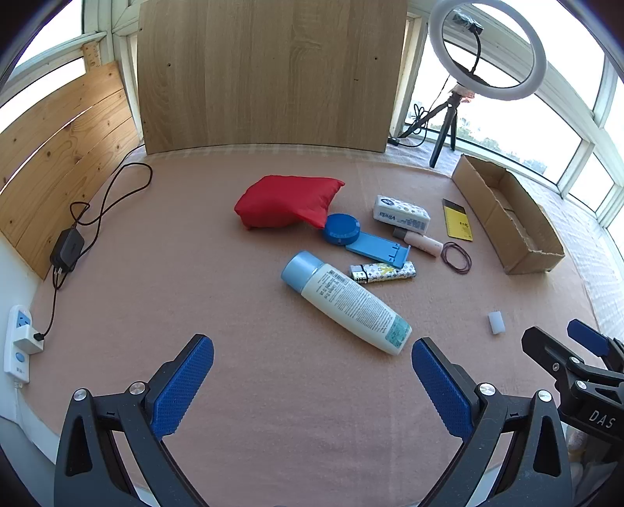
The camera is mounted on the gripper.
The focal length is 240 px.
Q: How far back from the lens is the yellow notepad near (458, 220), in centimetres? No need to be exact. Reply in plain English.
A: Roughly 38 cm.
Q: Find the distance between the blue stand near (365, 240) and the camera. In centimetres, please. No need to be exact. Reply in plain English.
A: Close to 32 cm.
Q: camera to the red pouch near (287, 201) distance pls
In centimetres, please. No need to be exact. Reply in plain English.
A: 29 cm or so.
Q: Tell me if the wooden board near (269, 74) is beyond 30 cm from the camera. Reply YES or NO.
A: YES
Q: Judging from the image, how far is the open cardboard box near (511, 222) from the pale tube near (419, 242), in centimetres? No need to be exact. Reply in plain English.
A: approx 19 cm
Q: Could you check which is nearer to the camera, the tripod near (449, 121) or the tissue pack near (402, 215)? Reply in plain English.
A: That's the tissue pack.
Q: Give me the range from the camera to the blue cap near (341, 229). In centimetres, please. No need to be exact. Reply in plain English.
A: It's 32 cm away.
